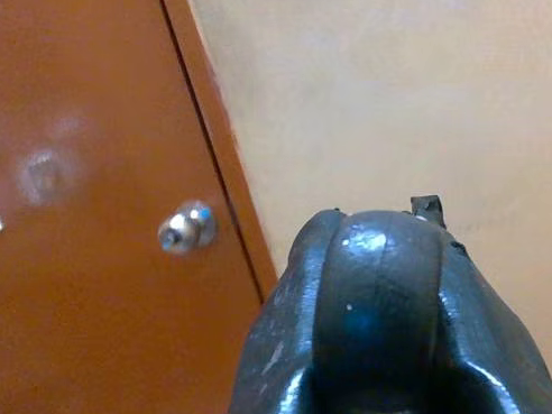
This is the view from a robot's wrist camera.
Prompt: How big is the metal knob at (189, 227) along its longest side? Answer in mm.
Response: 79 mm

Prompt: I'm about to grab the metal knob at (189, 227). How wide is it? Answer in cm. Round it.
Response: 6 cm

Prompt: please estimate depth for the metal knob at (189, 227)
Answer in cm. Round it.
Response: 58 cm

